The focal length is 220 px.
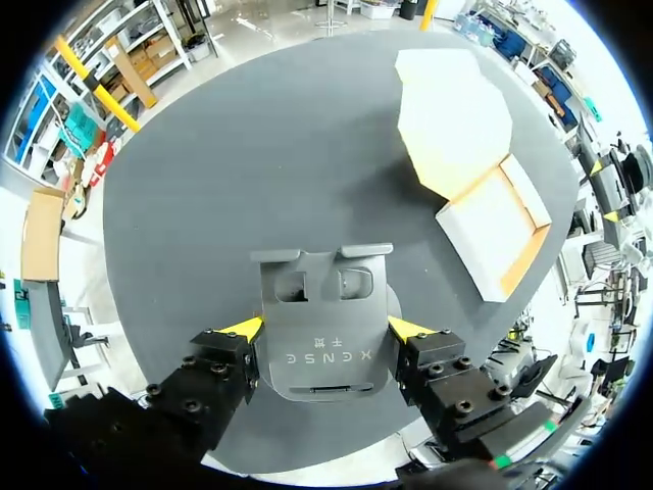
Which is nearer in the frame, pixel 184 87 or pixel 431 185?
pixel 431 185

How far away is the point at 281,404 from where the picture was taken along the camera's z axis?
0.20m

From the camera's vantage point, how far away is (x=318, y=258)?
0.10 metres

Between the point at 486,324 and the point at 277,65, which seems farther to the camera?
the point at 277,65

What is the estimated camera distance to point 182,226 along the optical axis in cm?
24.5

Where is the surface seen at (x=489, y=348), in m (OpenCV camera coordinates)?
(0.232, 0.158, 0.217)

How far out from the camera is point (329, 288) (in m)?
0.09

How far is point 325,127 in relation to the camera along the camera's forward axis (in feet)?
0.91

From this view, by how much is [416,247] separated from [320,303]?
0.19 meters

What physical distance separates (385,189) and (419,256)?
0.305 ft

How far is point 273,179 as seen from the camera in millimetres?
258

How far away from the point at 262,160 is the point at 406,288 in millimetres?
242

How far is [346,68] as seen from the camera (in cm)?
30.7

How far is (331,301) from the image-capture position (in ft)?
0.30

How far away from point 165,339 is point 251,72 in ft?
1.57

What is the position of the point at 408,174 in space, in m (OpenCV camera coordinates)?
(0.106, -0.087, 0.263)

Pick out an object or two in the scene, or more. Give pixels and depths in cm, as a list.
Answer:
- dark metal phone stand (324,352): 8.9 cm
